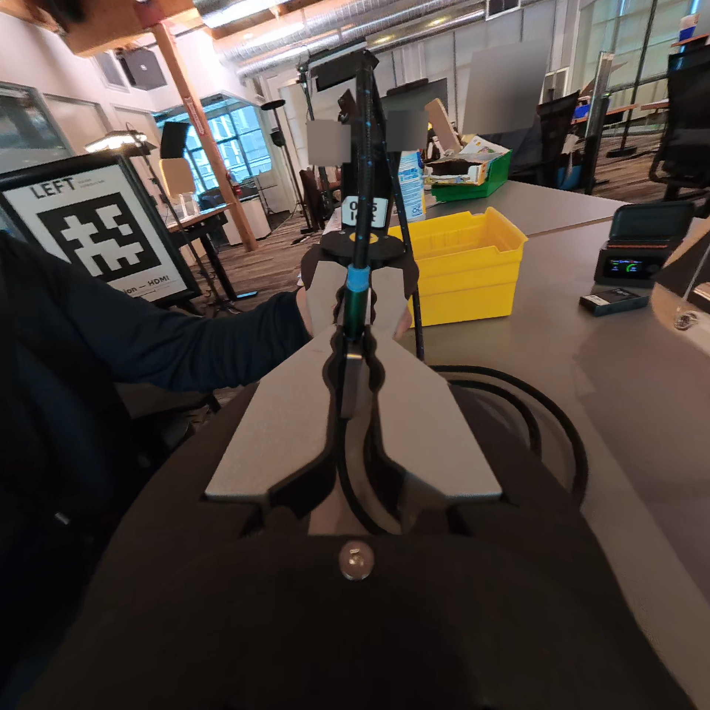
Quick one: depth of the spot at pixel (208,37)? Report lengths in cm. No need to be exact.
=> About 468 cm.
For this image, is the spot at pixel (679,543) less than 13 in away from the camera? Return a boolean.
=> true
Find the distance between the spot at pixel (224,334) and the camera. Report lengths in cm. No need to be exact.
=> 41 cm or so.
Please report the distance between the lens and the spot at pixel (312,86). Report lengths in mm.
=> Somewhere near 1397 mm.
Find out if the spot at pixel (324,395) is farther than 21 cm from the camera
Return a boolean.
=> false
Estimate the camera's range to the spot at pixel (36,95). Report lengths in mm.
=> I'd estimate 3328 mm.
